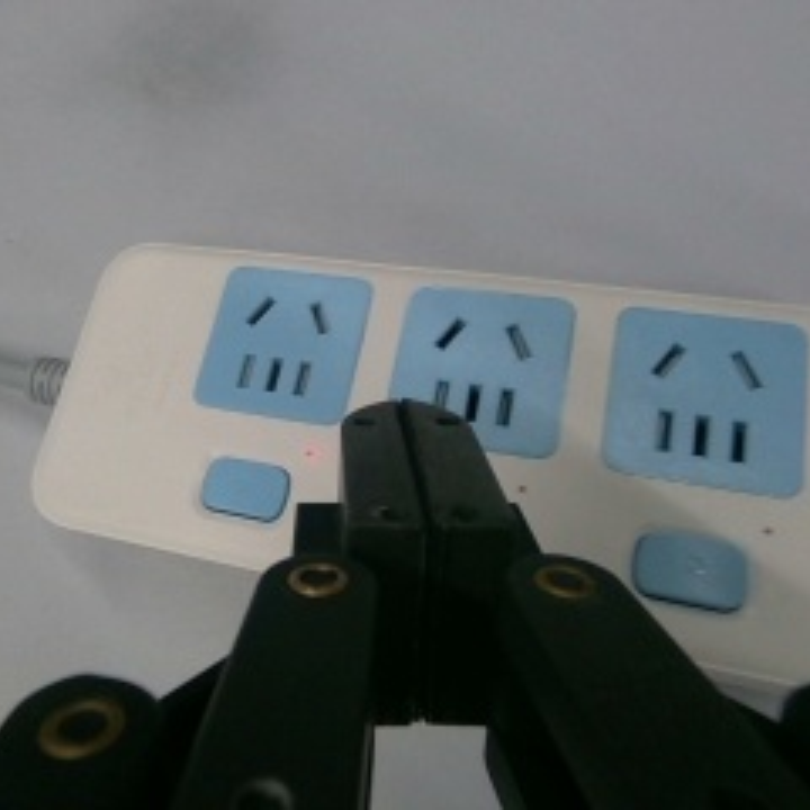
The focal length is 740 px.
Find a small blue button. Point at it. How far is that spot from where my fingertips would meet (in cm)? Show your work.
Where the fingertips would meet: at (380, 447), depth ≈ 11.2 cm
Small blue button: at (248, 484), depth ≈ 14.9 cm
Ahead = object depth - fingertip depth = 14.9 - 11.2 = 3.7 cm
Right of the fingertips ≈ -2.4 cm
Down from the fingertips ≈ 1.0 cm
Distance = √(ahead² + right² + down²) = √(3.7² + (-2.4)² + 1.0²) = 4.5 cm
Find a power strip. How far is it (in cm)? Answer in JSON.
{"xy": [680, 413], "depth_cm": 13.6}
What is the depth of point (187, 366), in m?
0.16
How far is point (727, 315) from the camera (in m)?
0.14
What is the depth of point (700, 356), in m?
0.14
